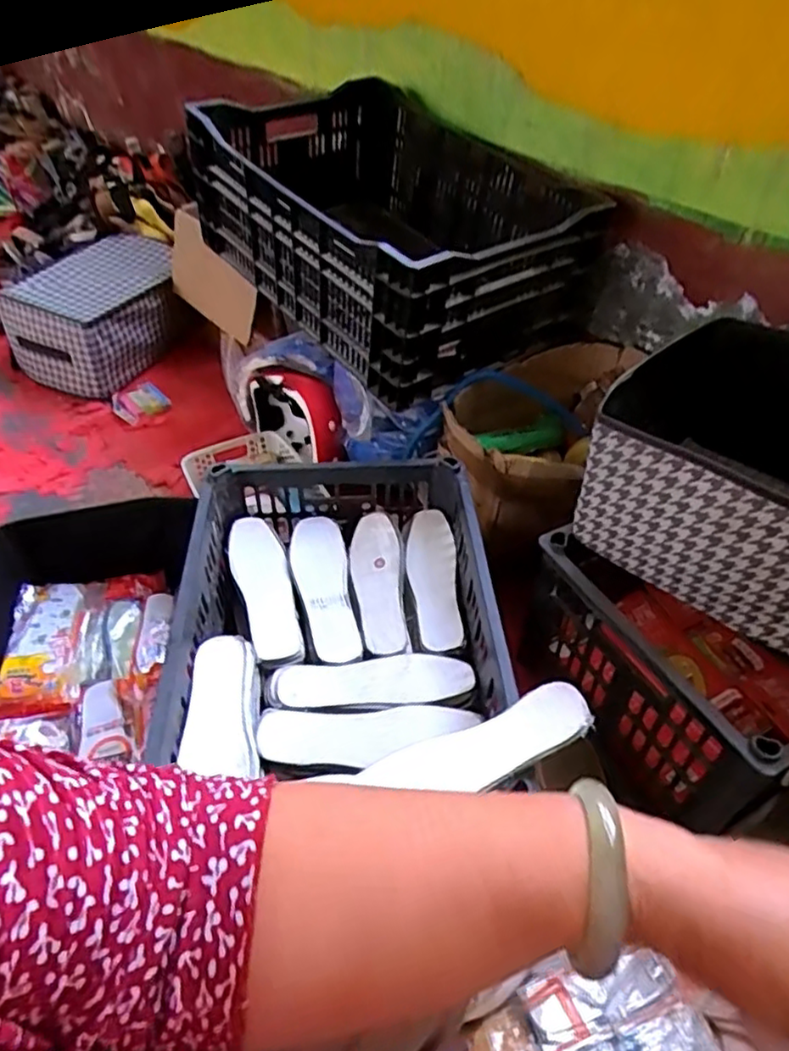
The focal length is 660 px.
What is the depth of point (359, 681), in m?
0.74
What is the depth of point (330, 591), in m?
0.83
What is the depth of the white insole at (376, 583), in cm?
85.0
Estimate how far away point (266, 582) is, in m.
0.83
